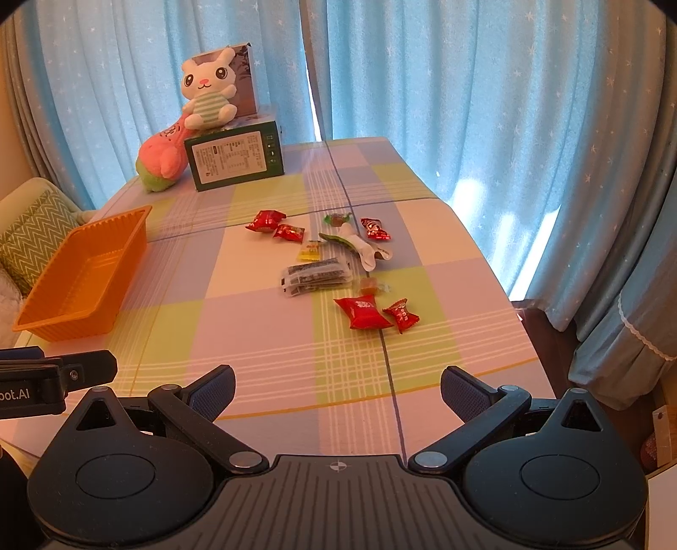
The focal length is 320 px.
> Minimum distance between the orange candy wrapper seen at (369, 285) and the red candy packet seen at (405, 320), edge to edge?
Approx. 0.034 m
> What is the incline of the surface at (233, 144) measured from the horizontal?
Approx. 86°
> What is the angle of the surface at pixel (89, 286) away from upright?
Approx. 89°
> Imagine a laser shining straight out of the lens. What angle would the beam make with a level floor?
Approx. 42°
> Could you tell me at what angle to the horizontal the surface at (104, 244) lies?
Approx. 74°
